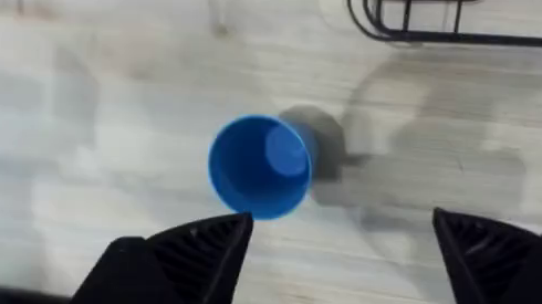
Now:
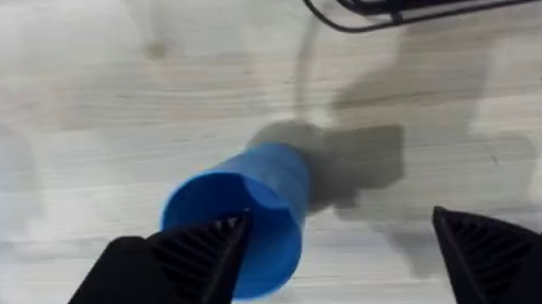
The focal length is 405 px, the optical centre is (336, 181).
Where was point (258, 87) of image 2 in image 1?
[292, 76]
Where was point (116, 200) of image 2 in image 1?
[156, 143]
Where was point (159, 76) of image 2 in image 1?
[219, 52]
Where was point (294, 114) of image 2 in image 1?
[316, 102]
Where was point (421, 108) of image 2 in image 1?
[413, 117]
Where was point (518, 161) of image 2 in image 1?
[478, 173]
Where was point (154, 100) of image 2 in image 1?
[209, 69]
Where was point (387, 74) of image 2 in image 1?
[392, 86]
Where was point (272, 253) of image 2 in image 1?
[279, 198]
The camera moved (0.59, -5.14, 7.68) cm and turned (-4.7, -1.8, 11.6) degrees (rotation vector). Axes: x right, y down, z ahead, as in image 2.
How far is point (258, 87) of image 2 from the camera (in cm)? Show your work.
In image 1: (292, 76)
Lens distortion: small
Without the rotation = (292, 76) rotated by (4.7, 1.8, -11.6) degrees = (280, 50)
Parallax in y = 50 - 87 = -37 px
Pixels from centre = 50 - 181 = -131 px
Depth = (focal length * move down - pixels from centre * move ahead) / parallax = (405 * (-5.14) - (-131) * 7.68) / (-37) = (-2081.7 - (-1006.08)) / (-37) = -1075.62 / (-37) = 29.1 cm
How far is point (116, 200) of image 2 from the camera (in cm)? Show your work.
In image 1: (156, 143)
Lens distortion: small
Without the rotation = (156, 143) rotated by (4.7, 1.8, -11.6) degrees = (162, 146)
Parallax in y = 146 - 200 = -54 px
Pixels from centre = 146 - 181 = -35 px
Depth = (focal length * move down - pixels from centre * move ahead) / parallax = (405 * (-5.14) - (-35) * 7.68) / (-54) = (-2081.7 - (-268.8)) / (-54) = -1812.9 / (-54) = 33.6 cm
